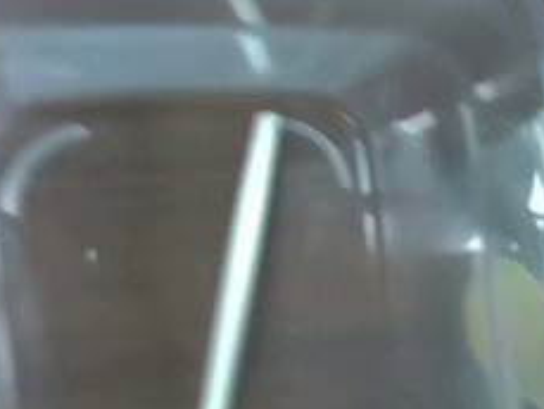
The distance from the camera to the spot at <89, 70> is 236 millimeters.
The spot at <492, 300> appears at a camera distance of 264 millimeters.
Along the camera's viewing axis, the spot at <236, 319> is 242 millimeters out.
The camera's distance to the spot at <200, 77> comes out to 244 millimeters.
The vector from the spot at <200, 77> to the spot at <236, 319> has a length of 74 millimeters.
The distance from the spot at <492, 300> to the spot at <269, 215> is 85 millimeters.
